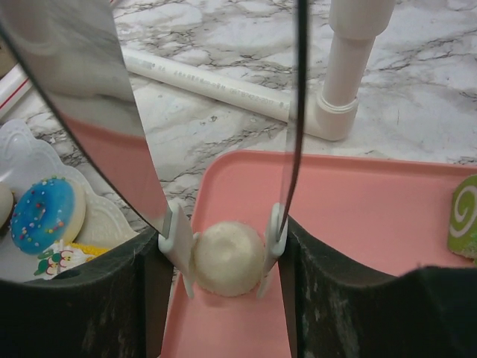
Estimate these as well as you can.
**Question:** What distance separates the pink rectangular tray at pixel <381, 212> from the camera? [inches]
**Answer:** 9.0

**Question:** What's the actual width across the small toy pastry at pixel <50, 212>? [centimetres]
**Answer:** 6.4

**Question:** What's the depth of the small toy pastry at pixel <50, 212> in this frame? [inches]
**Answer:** 9.2

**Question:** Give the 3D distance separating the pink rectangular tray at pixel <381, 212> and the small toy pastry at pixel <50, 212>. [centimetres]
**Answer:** 26.6

